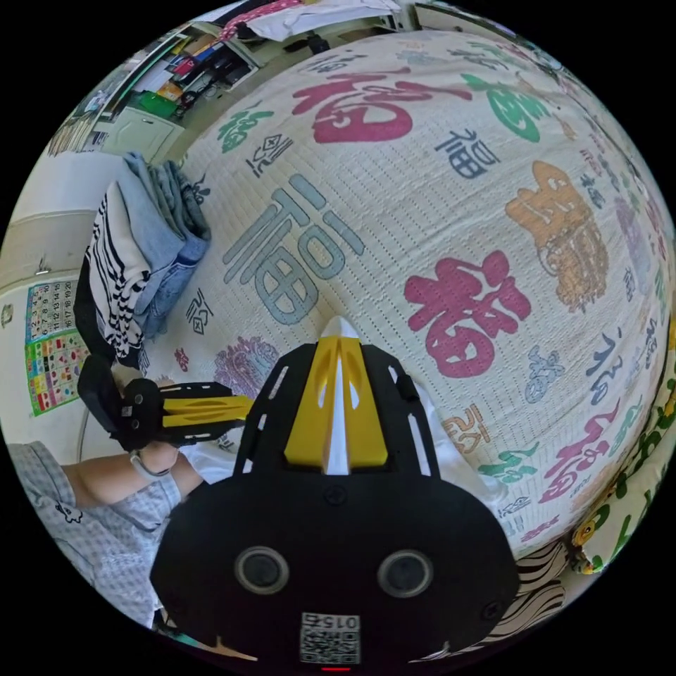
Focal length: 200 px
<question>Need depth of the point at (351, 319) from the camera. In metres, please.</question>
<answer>0.182 m or so.</answer>
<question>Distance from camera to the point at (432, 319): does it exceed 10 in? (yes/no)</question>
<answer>no</answer>
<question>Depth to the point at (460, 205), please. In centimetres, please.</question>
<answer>Roughly 13.1 cm.</answer>
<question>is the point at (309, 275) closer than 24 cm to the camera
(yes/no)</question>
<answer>yes</answer>
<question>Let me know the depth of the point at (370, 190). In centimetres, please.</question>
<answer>The point at (370, 190) sits about 14.9 cm away.</answer>
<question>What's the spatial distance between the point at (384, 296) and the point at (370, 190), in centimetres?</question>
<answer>About 10.1 cm, straight-line.</answer>
